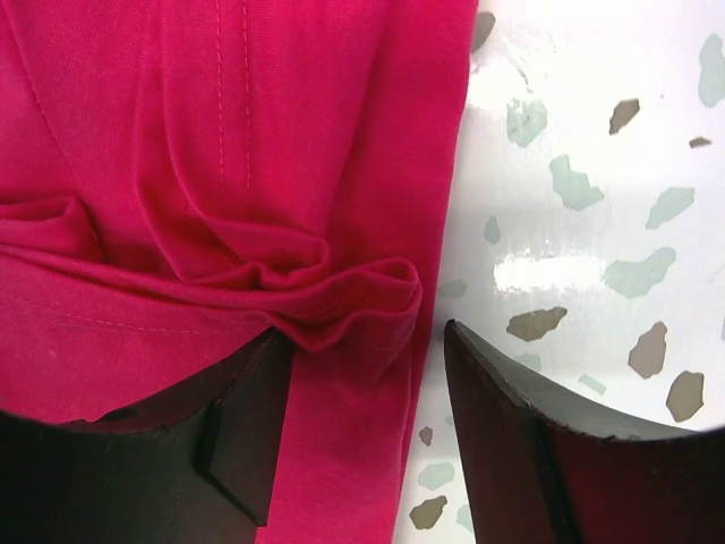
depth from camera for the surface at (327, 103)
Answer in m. ~0.116 m
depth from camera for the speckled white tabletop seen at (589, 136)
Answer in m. ~0.127 m
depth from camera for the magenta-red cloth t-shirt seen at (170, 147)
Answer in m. ~0.120 m
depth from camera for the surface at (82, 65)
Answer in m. ~0.119 m
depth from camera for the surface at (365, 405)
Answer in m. ~0.148 m
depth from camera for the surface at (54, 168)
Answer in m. ~0.130 m
